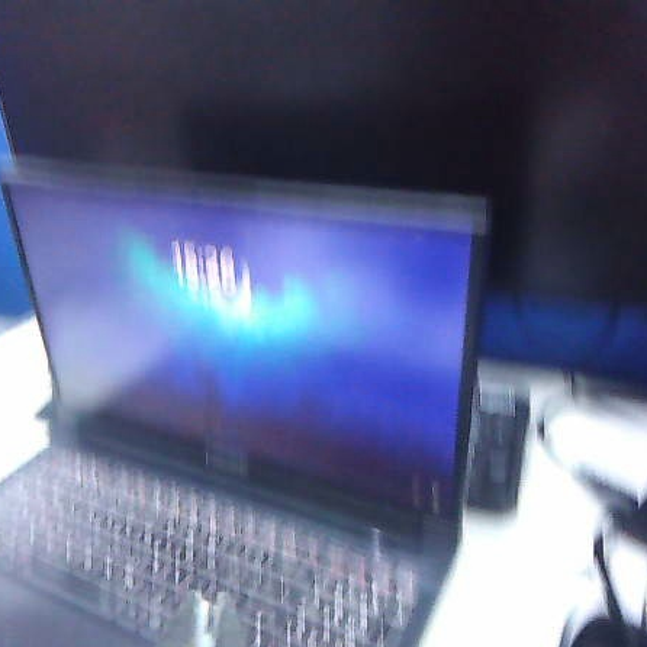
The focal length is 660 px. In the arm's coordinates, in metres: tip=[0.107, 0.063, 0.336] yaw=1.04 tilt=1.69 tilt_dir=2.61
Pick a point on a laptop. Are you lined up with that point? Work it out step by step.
Laptop: at (161, 567)
Spot straight below the gripper: below the picture
Offset right in the picture: about -0.082 m
Offset up in the picture: about 0.266 m
Picture right, in the arm's axes = (cos(yaw), sin(yaw)) = (cos(1.04), sin(1.04)) = (0.506, 0.862)
Picture up, in the arm's axes = (-sin(yaw), cos(yaw)) = (-0.862, 0.506)
Move = offset right * picture right + offset up * picture up = -0.082 * (0.506, 0.862) + 0.266 * (-0.862, 0.506) = (-0.271, 0.064) m
Goal = tip + move = (0.107, 0.063) + (-0.271, 0.064) = (-0.164, 0.127) m
Distance to move = sqrt((-0.271)^2 + 0.064^2) = 0.278 m
Lined up (within 0.02 m)? 0.278 >= 0.02, so no
